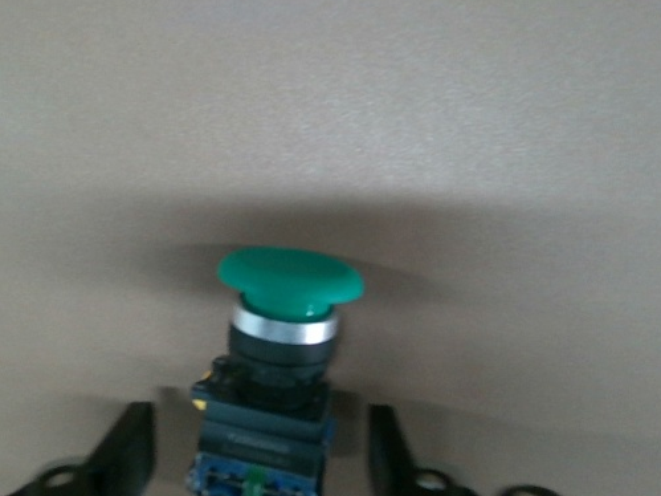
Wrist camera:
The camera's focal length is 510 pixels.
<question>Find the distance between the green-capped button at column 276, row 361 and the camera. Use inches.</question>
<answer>5</answer>
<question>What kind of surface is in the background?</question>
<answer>It is a plain, smooth greyish-beige surface.</answer>
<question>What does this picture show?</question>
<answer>A push button with a green mushroom-shaped cap, a silver collar and a dark body sits between two black gripper fingers against a plain greyish-beige surface.</answer>
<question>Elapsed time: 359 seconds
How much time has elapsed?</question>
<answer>359 seconds have elapsed.</answer>
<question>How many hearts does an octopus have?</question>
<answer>An octopus has three hearts.</answer>
